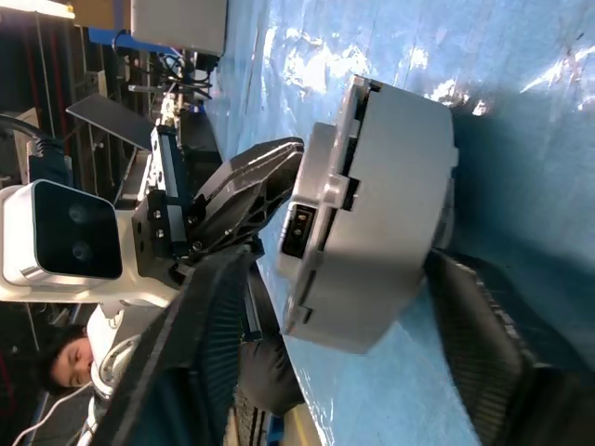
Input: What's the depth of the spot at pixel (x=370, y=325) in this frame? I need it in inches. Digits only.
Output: 4.1
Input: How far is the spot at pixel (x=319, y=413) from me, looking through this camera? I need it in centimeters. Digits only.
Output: 23.2
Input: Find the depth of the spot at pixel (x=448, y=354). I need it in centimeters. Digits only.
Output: 8.3
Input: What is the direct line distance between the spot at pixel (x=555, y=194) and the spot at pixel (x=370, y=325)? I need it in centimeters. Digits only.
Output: 5.8
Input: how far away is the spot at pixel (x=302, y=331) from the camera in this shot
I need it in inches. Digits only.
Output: 4.3
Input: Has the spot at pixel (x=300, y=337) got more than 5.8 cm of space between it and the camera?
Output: Yes
